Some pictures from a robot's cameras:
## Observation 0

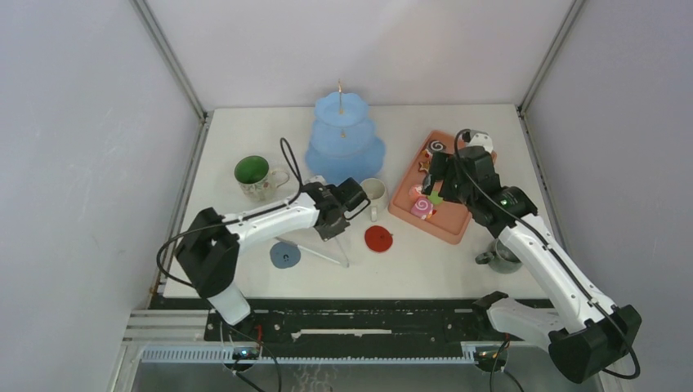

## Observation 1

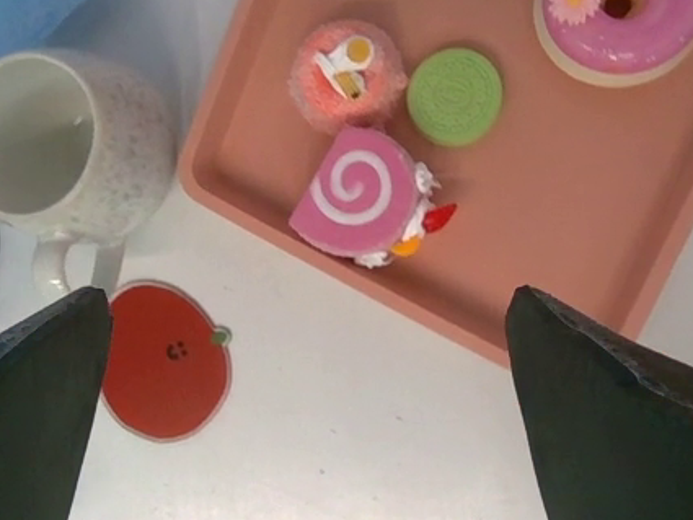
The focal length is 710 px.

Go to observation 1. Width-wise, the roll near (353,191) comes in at 5.8 centimeters.
